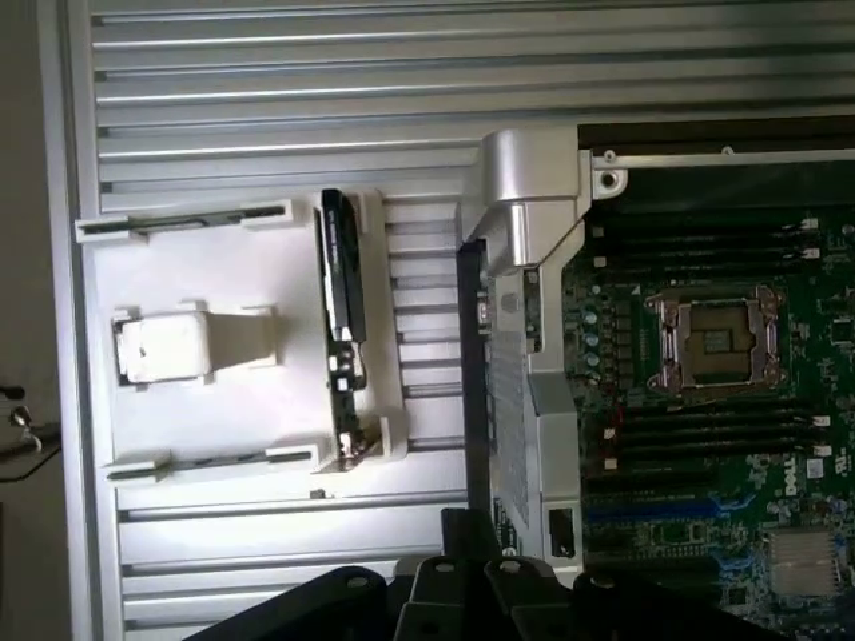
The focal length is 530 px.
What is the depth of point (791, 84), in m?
0.380
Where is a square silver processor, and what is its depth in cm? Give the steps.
Pixel: (716, 341)
Opposite edges: (660, 341), (776, 337)
Apparent size = √((776 - 660)² + (341 - 337)²) = 116 px
Physical size ≈ 8.4 cm
Distance = focal length · physical size / apparent size = 530 · 8.4 / 116 = 38.4 cm
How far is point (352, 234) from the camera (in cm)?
32.4
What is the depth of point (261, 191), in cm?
38.3
